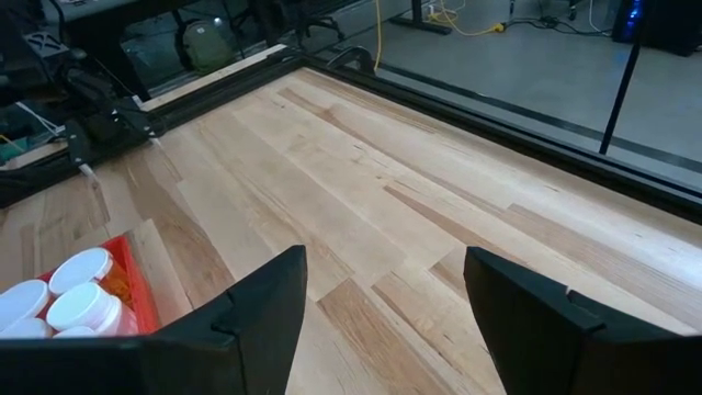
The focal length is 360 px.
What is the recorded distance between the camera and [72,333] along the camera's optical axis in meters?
0.239

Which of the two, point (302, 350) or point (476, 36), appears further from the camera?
point (476, 36)

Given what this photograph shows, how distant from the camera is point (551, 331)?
0.066 metres

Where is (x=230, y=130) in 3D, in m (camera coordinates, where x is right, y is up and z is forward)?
(-0.204, 0.109, 0.567)

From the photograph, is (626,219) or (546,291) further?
(626,219)

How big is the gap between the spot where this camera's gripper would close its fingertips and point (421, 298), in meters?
0.194

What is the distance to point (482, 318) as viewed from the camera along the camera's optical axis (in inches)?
3.69

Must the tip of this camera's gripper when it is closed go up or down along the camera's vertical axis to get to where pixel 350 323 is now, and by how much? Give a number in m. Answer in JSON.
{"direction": "down", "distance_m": 0.082}

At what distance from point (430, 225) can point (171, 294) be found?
10.17 inches

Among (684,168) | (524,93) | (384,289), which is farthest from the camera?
(524,93)

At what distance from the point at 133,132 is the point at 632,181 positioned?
2.198 feet

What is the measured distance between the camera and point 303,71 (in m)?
0.690

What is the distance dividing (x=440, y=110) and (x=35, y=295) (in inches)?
17.93

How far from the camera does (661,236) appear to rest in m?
0.287

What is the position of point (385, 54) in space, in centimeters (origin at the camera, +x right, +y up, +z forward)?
(23.6, 123.2, 304.1)

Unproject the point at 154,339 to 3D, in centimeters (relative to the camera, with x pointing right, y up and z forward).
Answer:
(-2.2, -1.6, 3.9)

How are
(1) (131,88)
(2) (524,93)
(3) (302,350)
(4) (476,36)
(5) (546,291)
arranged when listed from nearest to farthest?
1. (5) (546,291)
2. (3) (302,350)
3. (1) (131,88)
4. (2) (524,93)
5. (4) (476,36)

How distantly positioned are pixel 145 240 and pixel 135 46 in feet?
12.593

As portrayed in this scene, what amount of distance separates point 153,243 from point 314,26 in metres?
3.509

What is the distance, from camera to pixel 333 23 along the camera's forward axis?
336.5 centimetres

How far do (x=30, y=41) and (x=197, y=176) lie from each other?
10.90 inches

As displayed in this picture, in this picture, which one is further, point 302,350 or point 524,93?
point 524,93

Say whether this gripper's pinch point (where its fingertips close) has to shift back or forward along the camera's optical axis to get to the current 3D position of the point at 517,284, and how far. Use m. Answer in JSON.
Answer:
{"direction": "back", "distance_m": 0.032}

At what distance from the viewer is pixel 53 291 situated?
0.898 ft

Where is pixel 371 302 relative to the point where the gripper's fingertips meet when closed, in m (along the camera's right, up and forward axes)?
(0.000, -0.068, 0.186)

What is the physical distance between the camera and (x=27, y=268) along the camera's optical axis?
0.407 meters

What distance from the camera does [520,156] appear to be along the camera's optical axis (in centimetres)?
39.1
